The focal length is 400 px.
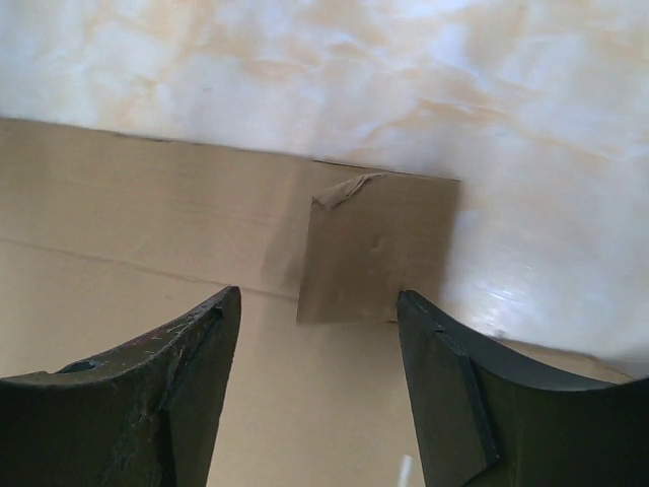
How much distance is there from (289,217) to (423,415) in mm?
92

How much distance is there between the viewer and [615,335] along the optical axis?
149 mm

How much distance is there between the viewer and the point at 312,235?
0.166 metres

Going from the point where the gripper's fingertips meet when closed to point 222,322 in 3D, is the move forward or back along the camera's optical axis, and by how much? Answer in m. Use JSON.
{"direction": "back", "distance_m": 0.025}

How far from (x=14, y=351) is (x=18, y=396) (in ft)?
0.700

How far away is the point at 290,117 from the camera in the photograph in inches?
6.31

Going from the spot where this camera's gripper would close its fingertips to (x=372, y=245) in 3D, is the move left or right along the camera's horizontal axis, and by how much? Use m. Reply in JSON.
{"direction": "right", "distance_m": 0.023}

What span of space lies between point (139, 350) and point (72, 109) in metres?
0.147

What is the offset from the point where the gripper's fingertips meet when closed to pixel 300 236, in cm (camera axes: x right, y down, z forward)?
(-0.6, -2.4, 1.8)

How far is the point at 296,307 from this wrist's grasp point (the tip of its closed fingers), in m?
0.026

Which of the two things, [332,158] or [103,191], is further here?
[103,191]

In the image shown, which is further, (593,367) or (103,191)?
(103,191)

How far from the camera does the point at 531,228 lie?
149 millimetres

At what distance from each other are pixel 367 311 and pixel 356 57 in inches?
3.99

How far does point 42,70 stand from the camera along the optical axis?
178 millimetres

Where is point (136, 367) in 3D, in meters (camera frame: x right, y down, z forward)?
(-0.035, 0.022, 0.073)

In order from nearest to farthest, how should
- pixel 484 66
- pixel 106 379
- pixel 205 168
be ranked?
pixel 106 379, pixel 484 66, pixel 205 168

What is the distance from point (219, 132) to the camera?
16.7cm

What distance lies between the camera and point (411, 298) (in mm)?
133

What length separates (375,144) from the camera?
0.510 feet

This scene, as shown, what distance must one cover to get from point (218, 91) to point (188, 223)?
0.058 metres

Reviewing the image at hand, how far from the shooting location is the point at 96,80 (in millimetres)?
174

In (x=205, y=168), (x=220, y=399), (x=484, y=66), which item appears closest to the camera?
(x=220, y=399)

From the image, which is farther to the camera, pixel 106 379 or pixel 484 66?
pixel 484 66

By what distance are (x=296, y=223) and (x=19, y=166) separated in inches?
5.50

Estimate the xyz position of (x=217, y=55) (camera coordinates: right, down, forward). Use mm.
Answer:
(-44, -79, 162)

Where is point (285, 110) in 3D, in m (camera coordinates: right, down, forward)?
(-0.016, -0.055, 0.160)
